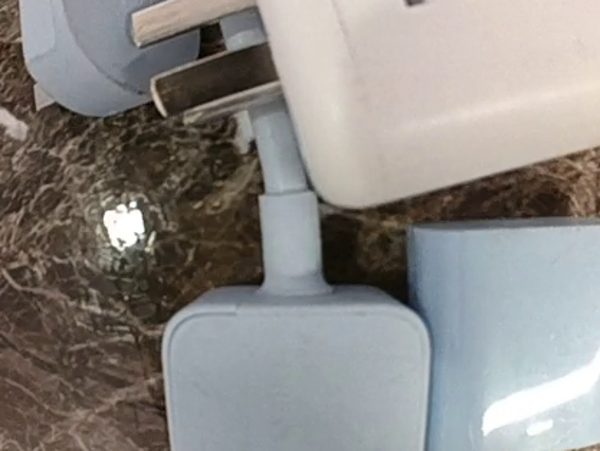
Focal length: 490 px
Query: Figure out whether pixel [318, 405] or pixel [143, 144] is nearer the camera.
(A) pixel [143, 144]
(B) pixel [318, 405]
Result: B
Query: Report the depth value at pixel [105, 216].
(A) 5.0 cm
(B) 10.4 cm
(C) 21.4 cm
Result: B
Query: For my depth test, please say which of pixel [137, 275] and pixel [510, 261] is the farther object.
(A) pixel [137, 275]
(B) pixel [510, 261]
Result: A
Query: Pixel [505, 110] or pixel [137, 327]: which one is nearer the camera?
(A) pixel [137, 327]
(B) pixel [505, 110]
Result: B
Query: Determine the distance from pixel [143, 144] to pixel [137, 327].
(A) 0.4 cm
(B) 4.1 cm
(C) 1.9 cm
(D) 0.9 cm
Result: B
